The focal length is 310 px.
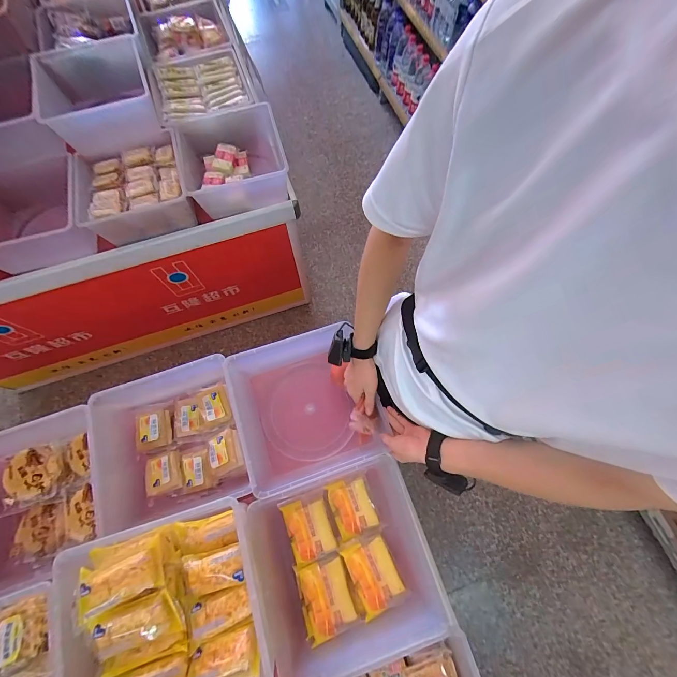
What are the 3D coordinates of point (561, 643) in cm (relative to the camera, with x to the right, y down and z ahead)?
(83.2, 113.7, 117.2)

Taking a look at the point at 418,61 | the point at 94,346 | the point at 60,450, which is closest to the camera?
the point at 60,450

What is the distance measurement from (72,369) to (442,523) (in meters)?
1.779

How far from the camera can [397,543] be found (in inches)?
26.72

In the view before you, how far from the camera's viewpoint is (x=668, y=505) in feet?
1.019

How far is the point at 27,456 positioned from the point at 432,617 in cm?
90.2

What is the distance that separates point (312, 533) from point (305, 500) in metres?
0.066

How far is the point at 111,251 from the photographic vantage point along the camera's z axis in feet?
3.114

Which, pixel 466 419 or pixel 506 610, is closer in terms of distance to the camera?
pixel 466 419

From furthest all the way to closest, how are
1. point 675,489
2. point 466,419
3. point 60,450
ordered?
1. point 60,450
2. point 466,419
3. point 675,489

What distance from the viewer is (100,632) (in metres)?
0.475

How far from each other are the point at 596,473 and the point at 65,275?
1345 mm

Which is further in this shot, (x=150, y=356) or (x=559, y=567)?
(x=150, y=356)

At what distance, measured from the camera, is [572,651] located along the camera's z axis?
115.4 cm

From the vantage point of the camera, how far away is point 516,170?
223 mm

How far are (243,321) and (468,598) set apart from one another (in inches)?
59.70

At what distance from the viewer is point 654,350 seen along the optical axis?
20.9 cm

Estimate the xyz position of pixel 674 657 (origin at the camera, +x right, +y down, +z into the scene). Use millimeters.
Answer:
(1219, 1157, 1140)

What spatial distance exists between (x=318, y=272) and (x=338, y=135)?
3.140 ft

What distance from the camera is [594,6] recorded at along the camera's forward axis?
16.3 cm

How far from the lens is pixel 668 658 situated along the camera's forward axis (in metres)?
1.141

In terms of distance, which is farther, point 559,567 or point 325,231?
point 325,231

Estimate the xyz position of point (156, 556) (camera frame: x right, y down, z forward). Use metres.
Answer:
(-0.300, 0.359, 0.517)
